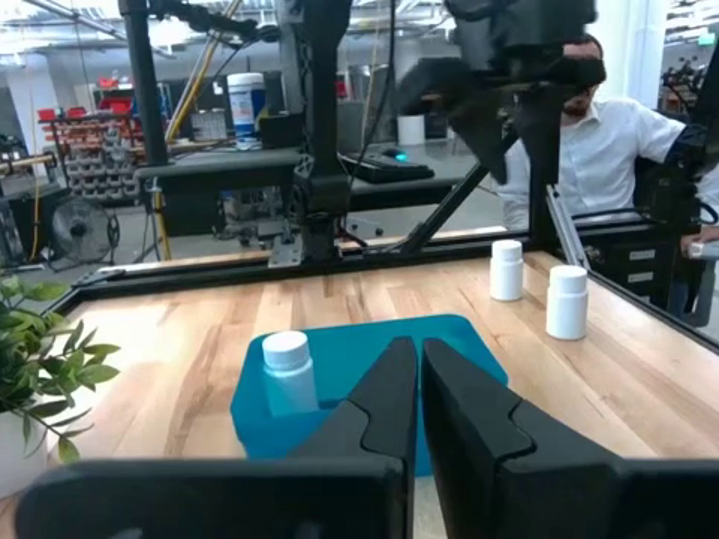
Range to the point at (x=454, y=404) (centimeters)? 7.4
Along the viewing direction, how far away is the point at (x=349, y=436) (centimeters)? 6.2
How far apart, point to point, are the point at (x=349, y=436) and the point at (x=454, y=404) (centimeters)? 2.0
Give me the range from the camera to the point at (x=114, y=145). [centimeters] 379.5
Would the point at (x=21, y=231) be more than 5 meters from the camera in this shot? no
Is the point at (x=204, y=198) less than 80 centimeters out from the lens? no
